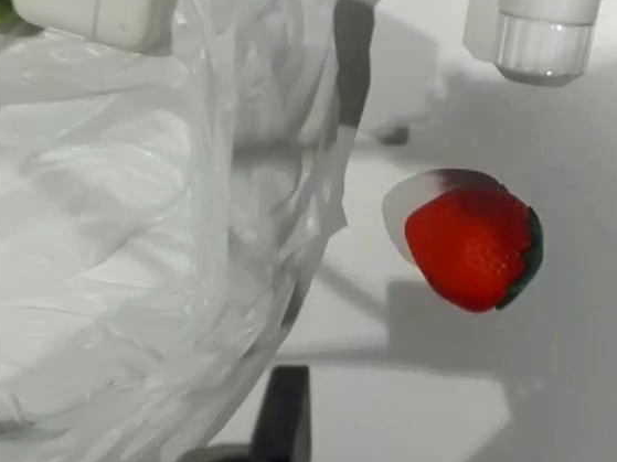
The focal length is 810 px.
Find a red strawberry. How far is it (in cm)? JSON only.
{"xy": [472, 231], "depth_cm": 26.8}
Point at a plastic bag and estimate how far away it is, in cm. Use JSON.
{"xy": [1, 222], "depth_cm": 31.6}
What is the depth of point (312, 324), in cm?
34.4
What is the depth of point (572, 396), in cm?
35.5
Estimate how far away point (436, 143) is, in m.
0.31
